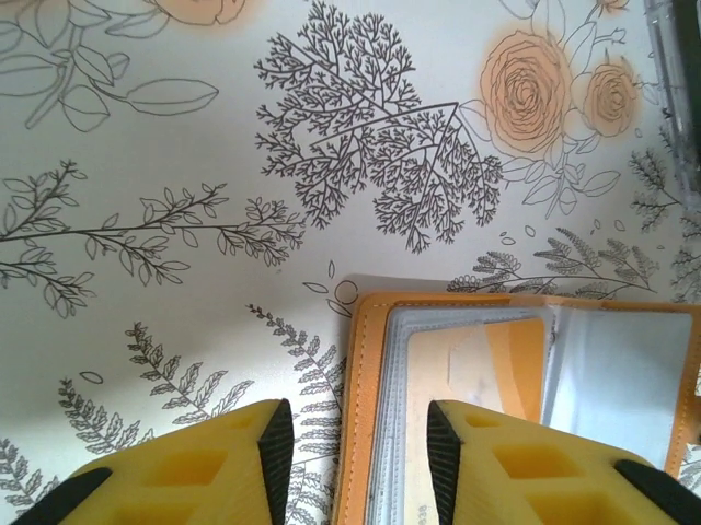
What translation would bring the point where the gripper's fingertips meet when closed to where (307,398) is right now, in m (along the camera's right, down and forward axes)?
(-0.016, 0.006, 0.032)

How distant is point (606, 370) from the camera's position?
162 millimetres

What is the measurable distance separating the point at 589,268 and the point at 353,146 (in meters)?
0.109

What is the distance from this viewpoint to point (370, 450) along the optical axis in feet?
0.417

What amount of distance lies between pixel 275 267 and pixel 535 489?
8.1 centimetres

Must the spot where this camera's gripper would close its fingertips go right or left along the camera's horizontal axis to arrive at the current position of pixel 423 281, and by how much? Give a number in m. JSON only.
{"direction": "right", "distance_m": 0.020}

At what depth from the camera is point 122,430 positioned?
10.6 cm

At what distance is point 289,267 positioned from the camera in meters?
0.118

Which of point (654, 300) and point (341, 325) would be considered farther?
point (654, 300)

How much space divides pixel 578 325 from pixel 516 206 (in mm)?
50

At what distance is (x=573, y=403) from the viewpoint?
15.8 centimetres

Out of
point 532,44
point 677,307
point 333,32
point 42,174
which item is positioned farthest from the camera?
point 677,307

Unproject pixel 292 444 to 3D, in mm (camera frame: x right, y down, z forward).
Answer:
(-14, 41, 96)

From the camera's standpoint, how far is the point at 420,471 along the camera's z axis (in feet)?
0.429

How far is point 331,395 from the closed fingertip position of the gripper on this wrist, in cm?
3.6

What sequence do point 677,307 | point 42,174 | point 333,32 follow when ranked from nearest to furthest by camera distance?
point 42,174 → point 333,32 → point 677,307

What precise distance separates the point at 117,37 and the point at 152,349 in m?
0.074

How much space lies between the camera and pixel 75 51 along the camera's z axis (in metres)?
0.092

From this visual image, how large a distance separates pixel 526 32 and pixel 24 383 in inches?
6.82

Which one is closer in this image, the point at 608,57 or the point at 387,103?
the point at 387,103

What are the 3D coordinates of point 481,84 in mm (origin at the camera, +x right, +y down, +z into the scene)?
(40, -57, 135)

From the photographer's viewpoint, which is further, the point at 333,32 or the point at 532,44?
the point at 532,44

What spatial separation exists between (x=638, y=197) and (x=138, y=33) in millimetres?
183

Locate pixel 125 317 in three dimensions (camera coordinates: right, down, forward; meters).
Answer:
(-0.056, 0.013, 0.103)

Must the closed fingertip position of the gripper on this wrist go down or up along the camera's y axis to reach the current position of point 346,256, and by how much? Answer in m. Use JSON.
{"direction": "up", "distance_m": 0.036}

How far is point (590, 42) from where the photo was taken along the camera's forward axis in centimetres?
15.1

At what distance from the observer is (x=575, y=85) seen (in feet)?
0.494
